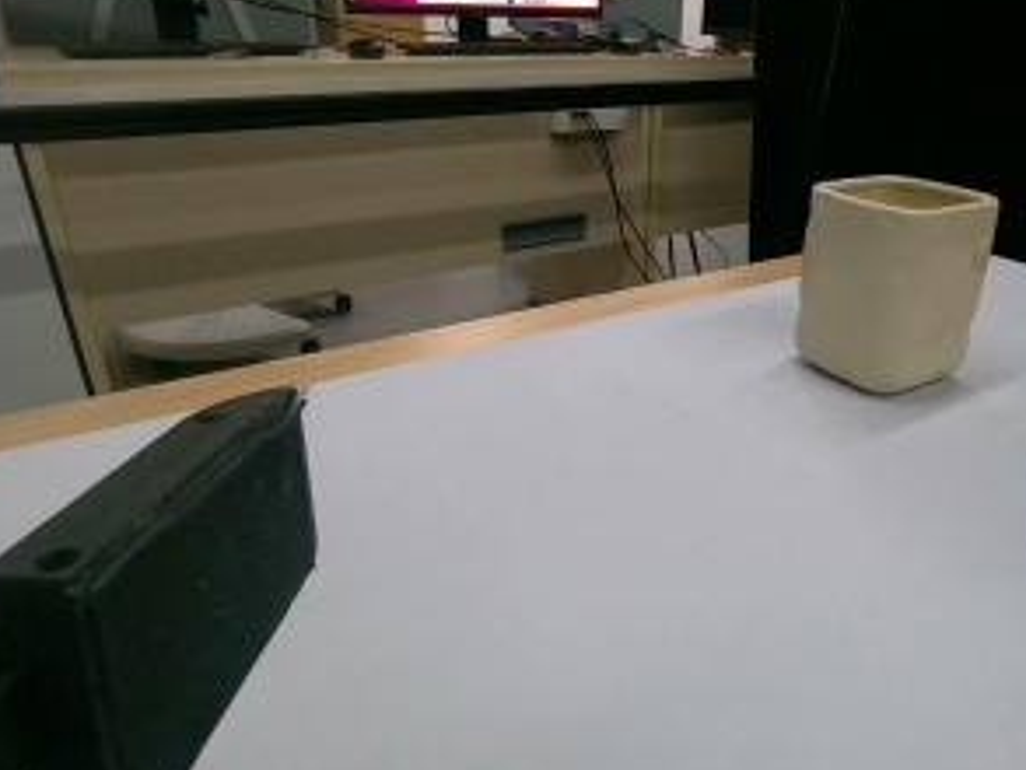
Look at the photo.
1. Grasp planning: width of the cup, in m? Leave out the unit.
0.098
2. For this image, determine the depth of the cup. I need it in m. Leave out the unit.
0.393
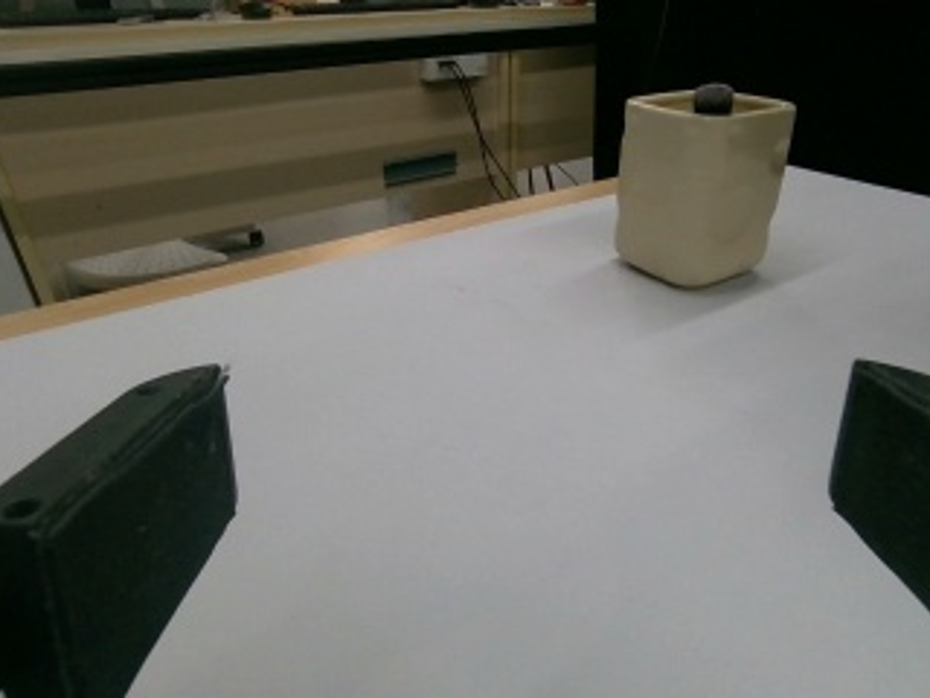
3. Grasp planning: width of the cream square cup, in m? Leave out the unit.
0.096
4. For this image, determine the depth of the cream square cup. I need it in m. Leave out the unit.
0.364
